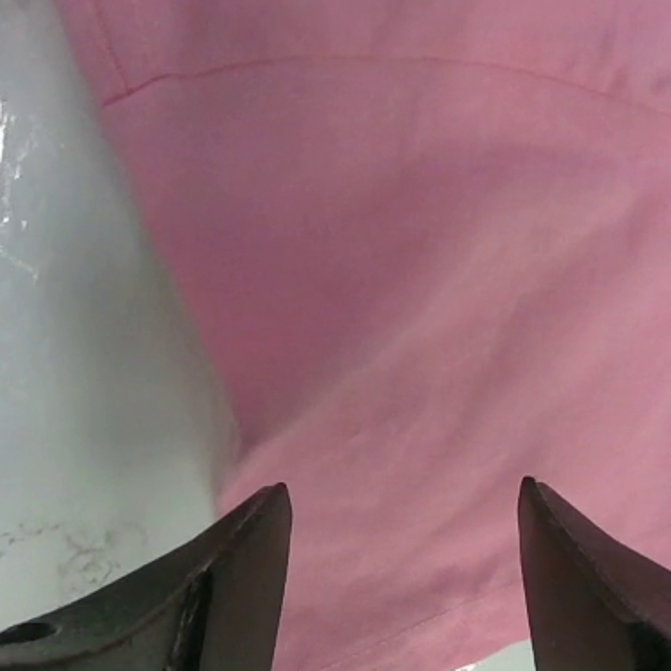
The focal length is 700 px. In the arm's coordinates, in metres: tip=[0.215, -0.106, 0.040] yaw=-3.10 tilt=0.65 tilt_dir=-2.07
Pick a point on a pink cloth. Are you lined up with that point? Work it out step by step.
Pink cloth: at (488, 235)
Where the gripper would land if lowered vertically: (354, 449)
Gap right in the picture ~ 0.035 m
Gap up in the picture ~ 0.052 m
Picture right, in the arm's axes = (cos(yaw), sin(yaw)) = (cos(-3.10), sin(-3.10)) = (-0.999, -0.042)
Picture up, in the arm's axes = (-sin(yaw), cos(yaw)) = (0.042, -0.999)
Move = gap right * picture right + gap up * picture up = 0.035 * (-0.999, -0.042) + 0.052 * (0.042, -0.999) = (-0.033, -0.053) m
Target = tip + move = (0.215, -0.106) + (-0.033, -0.053) = (0.182, -0.159) m
Length of the move = sqrt((-0.033)**2 + (-0.053)**2) = 0.062 m
Lined up (within 0.02 m)? 0.062 >= 0.02, so no
